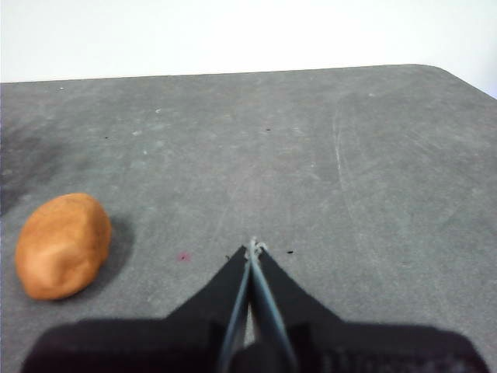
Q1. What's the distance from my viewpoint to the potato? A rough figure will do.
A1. The depth is 24 centimeters.

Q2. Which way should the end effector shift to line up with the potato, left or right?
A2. The potato? left.

